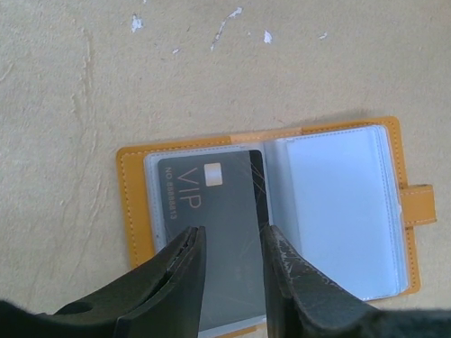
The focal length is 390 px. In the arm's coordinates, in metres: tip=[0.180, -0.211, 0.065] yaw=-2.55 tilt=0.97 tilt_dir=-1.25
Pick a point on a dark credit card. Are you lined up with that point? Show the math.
Dark credit card: pixel (211, 184)
Going straight down, the gripper lands at: (198, 227)
Error right in the image ≈ 0.004 m
Error up in the image ≈ 0.022 m
Image right, in the arm's axes = (cos(yaw), sin(yaw)) = (cos(-2.55), sin(-2.55)) = (-0.830, -0.558)
Image up, in the arm's axes = (-sin(yaw), cos(yaw)) = (0.558, -0.830)
Move = error right × image right + error up × image up = 0.004 × (-0.830, -0.558) + 0.022 × (0.558, -0.830) = (0.009, -0.020) m
Goal = tip + move = (0.180, -0.211) + (0.009, -0.020) = (0.189, -0.231) m
Distance to move = √(0.009² + (-0.020)²) = 0.022 m
Lined up (within 0.02 m)? 0.022 ≥ 0.02, so no
